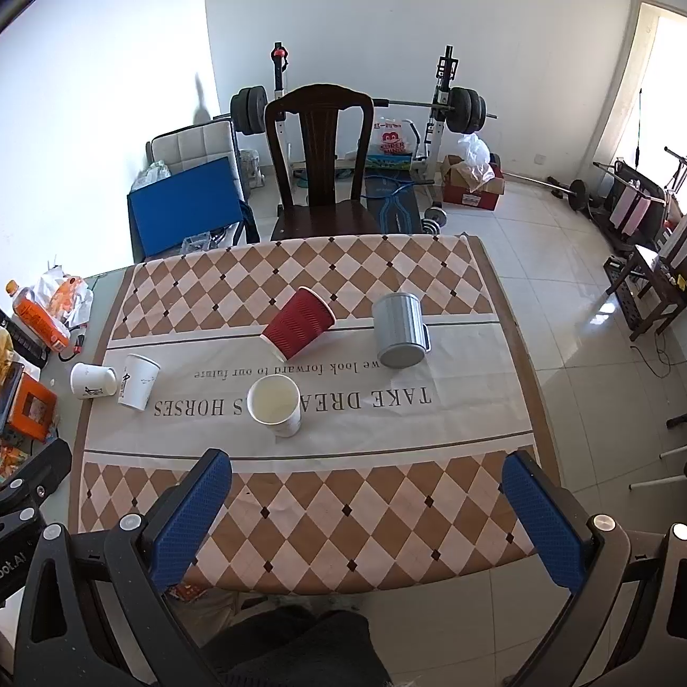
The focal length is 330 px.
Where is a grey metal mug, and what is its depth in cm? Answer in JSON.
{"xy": [401, 335], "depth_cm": 51.5}
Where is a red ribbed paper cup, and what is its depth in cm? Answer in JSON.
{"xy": [305, 316], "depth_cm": 53.2}
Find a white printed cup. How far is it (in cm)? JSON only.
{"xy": [87, 380], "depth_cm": 46.5}
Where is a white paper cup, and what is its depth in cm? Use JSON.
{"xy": [272, 404], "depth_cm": 45.4}
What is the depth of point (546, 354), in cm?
149.6
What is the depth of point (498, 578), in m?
0.940
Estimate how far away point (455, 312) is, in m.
0.639
